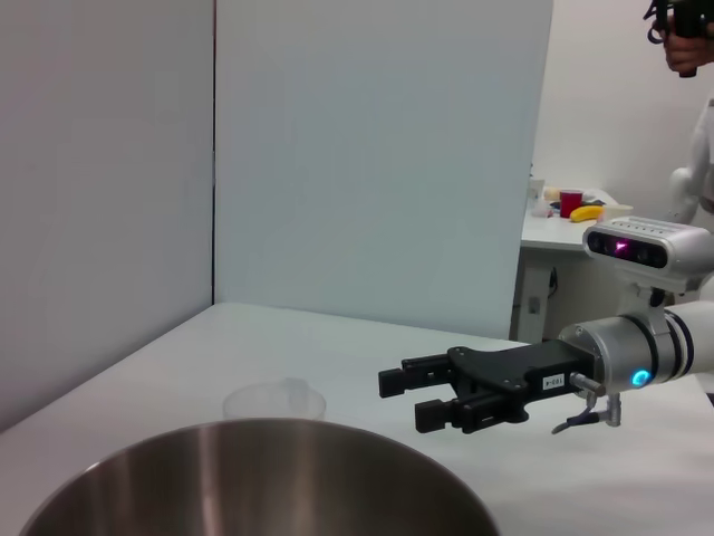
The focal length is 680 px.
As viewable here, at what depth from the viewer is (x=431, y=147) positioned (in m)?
0.83

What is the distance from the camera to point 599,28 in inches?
96.96

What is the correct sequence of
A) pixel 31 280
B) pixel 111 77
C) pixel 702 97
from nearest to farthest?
pixel 31 280 < pixel 111 77 < pixel 702 97

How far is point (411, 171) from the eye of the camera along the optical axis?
84.3cm

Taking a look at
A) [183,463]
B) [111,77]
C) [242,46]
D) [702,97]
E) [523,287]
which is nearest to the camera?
[183,463]

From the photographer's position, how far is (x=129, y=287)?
0.74m

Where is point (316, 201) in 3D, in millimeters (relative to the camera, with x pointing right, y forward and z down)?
(-43, 877, -89)

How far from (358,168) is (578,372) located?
0.46 metres

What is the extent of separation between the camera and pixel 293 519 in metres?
0.39

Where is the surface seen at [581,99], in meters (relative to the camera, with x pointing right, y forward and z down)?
(0.857, 2.529, -0.630)

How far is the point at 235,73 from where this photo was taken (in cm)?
85.7

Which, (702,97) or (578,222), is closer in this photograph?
(578,222)

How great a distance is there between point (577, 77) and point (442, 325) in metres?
1.95

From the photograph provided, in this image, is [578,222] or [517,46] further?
[578,222]

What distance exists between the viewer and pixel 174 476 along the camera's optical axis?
0.38 metres

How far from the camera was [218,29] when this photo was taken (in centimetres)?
84.8

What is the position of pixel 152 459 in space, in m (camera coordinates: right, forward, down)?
(-0.109, 0.380, 0.105)

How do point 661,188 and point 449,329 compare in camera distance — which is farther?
point 661,188

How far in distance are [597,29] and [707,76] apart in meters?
0.42

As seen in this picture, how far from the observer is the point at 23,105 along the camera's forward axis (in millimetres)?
559

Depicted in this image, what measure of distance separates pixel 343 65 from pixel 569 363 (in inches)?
20.04

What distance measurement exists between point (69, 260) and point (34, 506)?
0.24 m

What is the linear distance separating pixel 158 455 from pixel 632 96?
8.177ft
